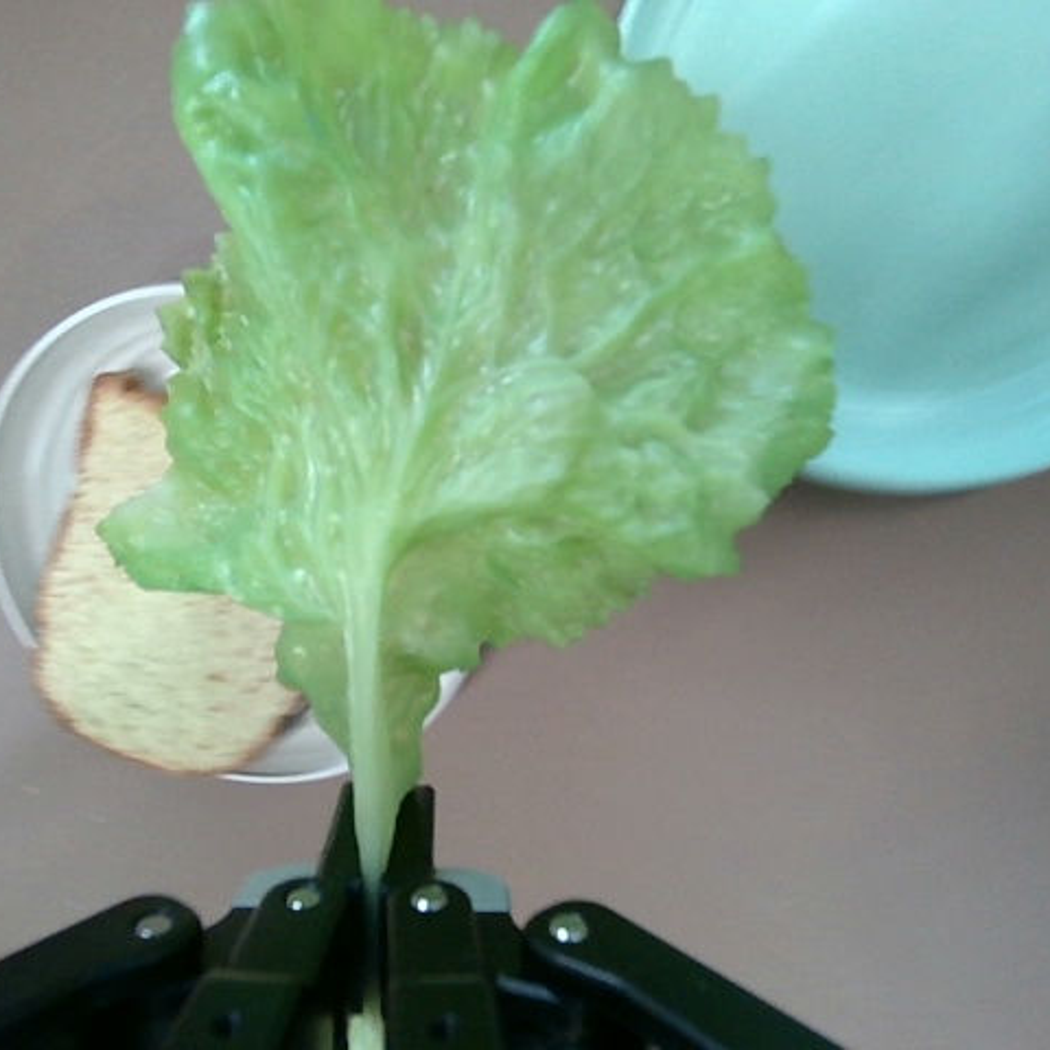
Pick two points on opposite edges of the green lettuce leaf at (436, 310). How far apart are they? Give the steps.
Real size ≈ 11.6 cm
Edge pixels: (130, 570), (691, 95)
Size in the image = √((691 - 130)² + (570 - 95)²) = 735 px
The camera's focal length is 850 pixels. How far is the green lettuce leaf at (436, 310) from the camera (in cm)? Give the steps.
Distance from the camera = focal length × real size / size in the image = 850 × 11.6 / 735 = 13.4 cm
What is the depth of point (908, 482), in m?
0.26
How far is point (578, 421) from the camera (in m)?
0.13
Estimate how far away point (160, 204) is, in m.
0.30
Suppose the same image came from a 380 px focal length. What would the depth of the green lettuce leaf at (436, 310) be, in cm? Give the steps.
Distance from the camera = focal length × real size / size in the image = 380 × 11.6 / 735 = 6.0 cm
